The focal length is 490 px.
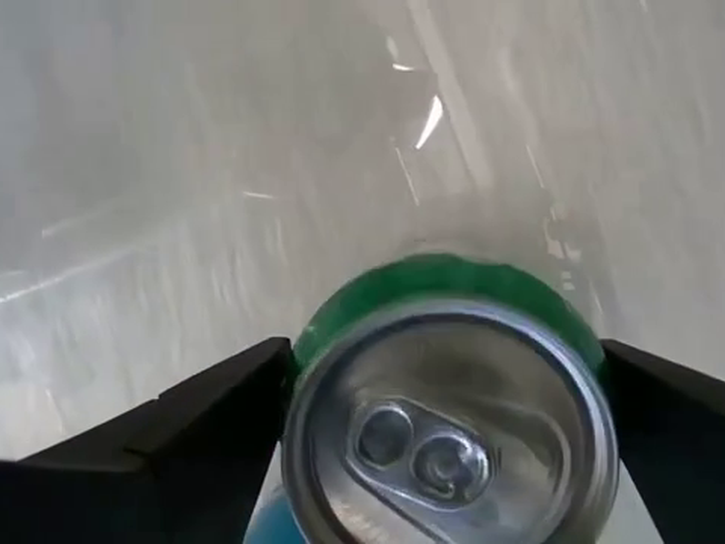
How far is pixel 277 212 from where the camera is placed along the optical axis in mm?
194

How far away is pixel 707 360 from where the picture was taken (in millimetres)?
166

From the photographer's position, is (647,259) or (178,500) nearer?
(178,500)

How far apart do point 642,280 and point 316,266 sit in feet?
0.399

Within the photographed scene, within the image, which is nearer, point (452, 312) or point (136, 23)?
point (452, 312)

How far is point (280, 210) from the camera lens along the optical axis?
0.194 metres

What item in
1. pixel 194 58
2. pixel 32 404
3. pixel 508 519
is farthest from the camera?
pixel 32 404

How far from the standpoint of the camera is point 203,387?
0.080 metres

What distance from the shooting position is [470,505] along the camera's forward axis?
0.086 meters

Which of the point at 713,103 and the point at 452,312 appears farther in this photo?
the point at 713,103

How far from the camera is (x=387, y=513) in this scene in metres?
0.089

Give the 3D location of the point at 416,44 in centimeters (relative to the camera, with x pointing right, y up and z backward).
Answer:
(2.0, 8.3, -17.8)

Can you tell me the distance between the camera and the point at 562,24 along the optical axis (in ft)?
0.548

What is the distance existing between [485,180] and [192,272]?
12.1cm

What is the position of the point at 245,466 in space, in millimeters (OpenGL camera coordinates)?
(-19, -33, -84)

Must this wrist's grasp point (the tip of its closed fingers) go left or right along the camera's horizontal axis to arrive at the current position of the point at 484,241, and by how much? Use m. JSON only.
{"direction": "right", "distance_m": 0.026}

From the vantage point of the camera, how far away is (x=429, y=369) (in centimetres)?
8.5

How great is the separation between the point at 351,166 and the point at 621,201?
100 millimetres

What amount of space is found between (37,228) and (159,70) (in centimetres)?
8.5

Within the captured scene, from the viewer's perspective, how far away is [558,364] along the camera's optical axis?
8.0cm

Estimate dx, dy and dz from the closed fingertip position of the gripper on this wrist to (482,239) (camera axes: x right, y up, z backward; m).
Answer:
(0.025, 0.032, -0.071)

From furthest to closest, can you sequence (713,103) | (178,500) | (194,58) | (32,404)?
(32,404) > (194,58) > (713,103) > (178,500)

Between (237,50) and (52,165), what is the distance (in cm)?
9.2

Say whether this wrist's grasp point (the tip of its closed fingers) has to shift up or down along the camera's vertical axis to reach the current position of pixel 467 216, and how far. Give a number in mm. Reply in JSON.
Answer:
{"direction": "up", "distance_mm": 41}

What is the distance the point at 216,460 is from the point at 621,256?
0.504ft

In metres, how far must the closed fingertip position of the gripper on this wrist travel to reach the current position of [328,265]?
0.093

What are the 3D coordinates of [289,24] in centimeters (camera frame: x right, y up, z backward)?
(-2.7, 9.3, -18.7)
